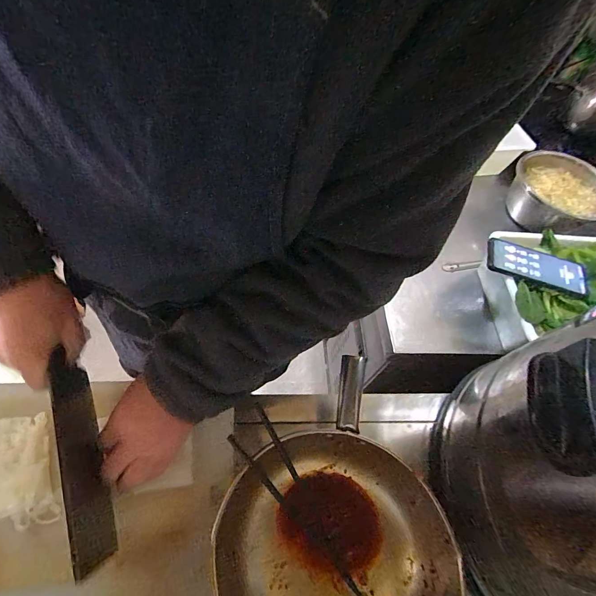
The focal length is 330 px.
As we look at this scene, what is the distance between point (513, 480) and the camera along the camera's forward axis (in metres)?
0.326

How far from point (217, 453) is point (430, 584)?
26.2 cm

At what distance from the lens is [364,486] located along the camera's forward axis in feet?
1.365

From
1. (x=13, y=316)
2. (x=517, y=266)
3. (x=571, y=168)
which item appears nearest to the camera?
(x=13, y=316)

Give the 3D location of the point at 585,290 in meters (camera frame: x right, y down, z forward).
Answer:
(0.491, -0.012, 0.625)

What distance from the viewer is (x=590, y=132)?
35.74 inches

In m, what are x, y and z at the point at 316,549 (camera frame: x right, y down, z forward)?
(0.018, 0.291, 0.387)

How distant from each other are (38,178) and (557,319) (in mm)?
723

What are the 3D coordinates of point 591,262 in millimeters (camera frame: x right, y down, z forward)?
(552, -66, 688)

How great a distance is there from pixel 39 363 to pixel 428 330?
60.8 centimetres

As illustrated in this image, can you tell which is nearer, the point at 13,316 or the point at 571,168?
the point at 13,316

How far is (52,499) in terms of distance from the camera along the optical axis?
352 mm

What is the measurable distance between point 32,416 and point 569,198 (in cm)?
107.1

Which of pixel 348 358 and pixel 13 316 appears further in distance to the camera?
pixel 348 358

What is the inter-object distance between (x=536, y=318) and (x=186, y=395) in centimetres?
57.5

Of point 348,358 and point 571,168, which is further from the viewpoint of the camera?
point 571,168

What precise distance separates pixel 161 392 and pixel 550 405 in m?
0.340

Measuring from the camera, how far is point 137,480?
0.340 meters

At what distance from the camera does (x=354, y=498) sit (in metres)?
0.414

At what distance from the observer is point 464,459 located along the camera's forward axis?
385mm

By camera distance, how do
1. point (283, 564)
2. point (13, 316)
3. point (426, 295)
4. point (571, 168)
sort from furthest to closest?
point (571, 168), point (426, 295), point (283, 564), point (13, 316)

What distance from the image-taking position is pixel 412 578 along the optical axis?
36.4 centimetres

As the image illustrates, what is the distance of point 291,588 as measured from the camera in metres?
0.357
